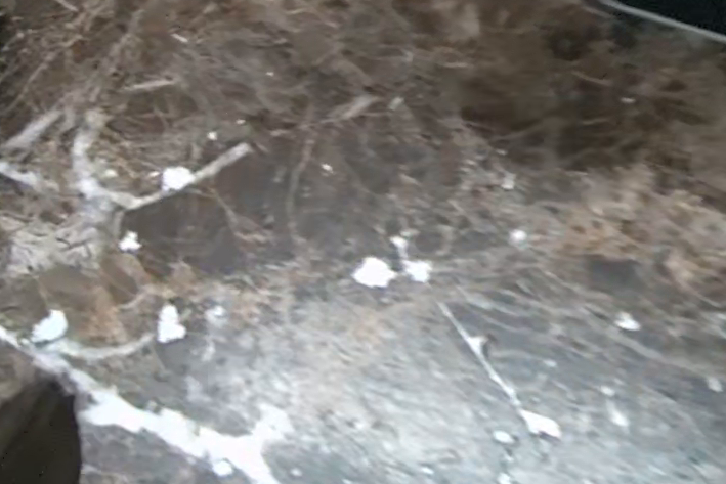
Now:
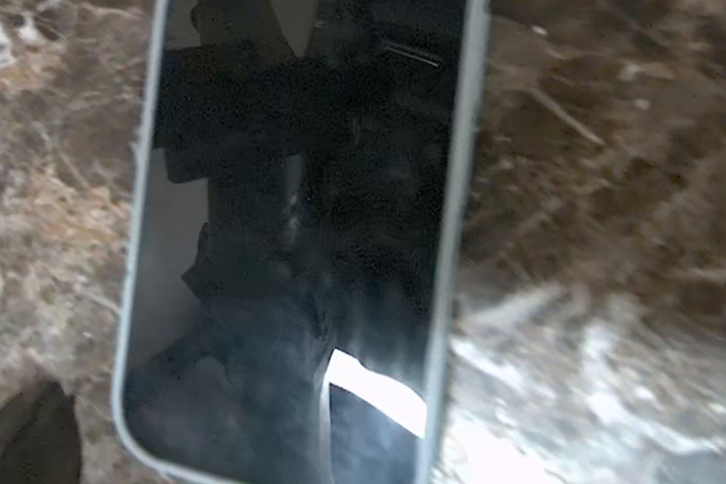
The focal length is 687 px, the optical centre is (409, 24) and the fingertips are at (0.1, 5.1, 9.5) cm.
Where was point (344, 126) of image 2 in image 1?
out of view
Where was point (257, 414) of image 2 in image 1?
out of view
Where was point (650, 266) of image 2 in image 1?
[110, 87]
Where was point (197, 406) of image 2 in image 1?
out of view
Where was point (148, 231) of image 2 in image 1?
out of view
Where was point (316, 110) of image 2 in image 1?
out of view
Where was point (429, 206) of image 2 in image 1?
out of view
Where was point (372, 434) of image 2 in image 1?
out of view
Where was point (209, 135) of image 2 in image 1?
out of view
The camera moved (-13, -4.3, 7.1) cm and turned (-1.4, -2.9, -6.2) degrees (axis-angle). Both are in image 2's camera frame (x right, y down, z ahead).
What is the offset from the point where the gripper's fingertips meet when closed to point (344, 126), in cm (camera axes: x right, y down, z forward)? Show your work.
Match in image 1: out of view, so can't triangulate
Depth: about 14.6 cm
Right of the camera: about -1.4 cm
Down from the camera: about 2.0 cm
Offset = (right, down, depth) - fingertips = (-1.4, 2.0, 14.6) - (0.1, 5.1, 9.5) = (-1.5, -3.1, 5.1) cm
If I closed now, would that point be between the fingertips? no
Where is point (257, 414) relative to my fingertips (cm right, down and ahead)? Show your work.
Match in image 1: out of view, so can't triangulate
Depth: about 14.8 cm
Right of the camera: about -3.3 cm
Down from the camera: about 7.9 cm
Offset = (right, down, depth) - fingertips = (-3.3, 7.9, 14.8) - (0.1, 5.1, 9.5) = (-3.4, 2.8, 5.3) cm
If I closed now, would that point be between the fingertips? no
